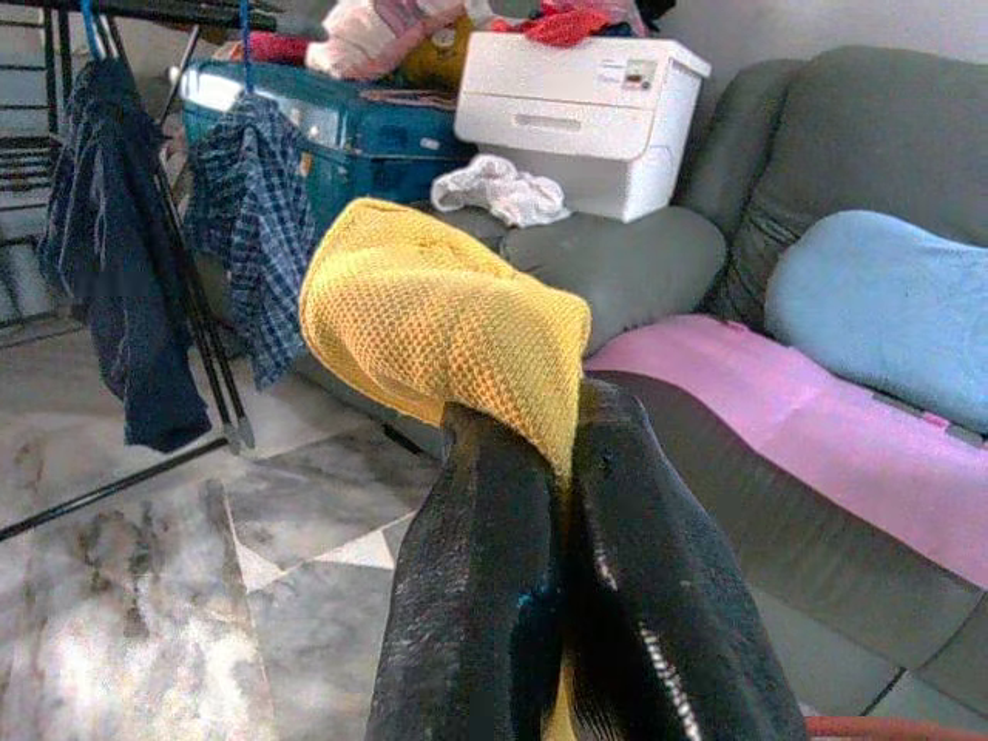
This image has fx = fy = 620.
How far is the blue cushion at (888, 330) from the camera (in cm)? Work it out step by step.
True span ≈ 25.9 cm
Edge pixels: (866, 385), (928, 234)
Apparent span = √((928 - 866)² + (385 - 234)²) = 163 px
Depth = focal length · true span / apparent span = 620 · 25.9 / 163 = 98.5 cm
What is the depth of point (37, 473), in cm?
114.2
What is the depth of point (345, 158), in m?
1.158
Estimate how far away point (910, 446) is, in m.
0.869
